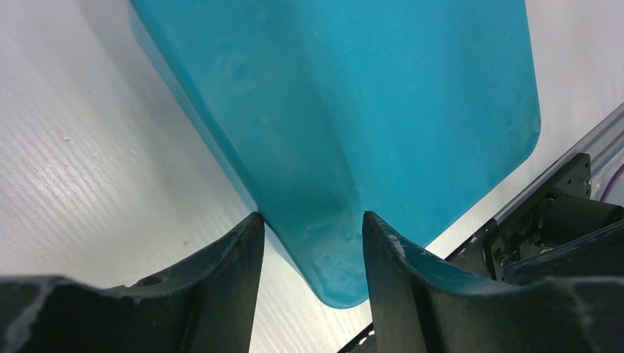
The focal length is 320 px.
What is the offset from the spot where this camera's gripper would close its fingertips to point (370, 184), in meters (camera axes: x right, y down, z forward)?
(0.027, -0.015, 0.001)

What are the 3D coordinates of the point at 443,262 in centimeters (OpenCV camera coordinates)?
(3.5, 2.4, 8.8)

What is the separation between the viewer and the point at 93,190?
154 millimetres

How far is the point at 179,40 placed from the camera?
10.3 cm

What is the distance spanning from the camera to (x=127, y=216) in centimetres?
16.4

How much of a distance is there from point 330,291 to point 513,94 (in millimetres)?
152

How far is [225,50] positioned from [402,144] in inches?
3.56

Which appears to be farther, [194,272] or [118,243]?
[118,243]

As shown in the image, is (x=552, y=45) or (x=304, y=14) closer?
(x=304, y=14)

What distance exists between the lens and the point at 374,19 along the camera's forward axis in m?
0.13

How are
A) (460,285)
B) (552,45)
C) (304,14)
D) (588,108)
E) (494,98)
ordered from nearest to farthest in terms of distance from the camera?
(460,285) → (304,14) → (494,98) → (552,45) → (588,108)

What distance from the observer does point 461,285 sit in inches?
2.58

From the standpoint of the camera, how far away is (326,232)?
14.4cm

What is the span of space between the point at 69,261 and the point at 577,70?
0.48m

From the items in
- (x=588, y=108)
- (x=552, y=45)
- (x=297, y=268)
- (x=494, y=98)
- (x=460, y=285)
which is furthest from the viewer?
(x=588, y=108)

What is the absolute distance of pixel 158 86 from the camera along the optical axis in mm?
159

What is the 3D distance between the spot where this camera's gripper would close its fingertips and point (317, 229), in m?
0.009

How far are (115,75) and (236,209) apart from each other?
9.3 centimetres

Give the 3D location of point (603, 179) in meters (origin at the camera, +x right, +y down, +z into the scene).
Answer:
(0.394, 0.003, 0.432)

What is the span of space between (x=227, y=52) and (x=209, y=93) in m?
0.01

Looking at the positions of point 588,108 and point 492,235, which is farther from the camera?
point 588,108

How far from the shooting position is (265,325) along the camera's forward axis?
0.22 metres

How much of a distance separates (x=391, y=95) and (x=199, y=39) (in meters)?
0.08

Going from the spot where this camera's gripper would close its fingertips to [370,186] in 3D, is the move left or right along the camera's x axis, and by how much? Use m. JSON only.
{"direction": "right", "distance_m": 0.027}

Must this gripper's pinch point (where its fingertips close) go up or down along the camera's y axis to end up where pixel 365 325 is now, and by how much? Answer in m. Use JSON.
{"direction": "down", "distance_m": 0.106}

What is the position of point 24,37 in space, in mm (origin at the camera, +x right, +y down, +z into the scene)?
(-122, -59, 132)

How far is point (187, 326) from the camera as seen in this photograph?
0.193 ft
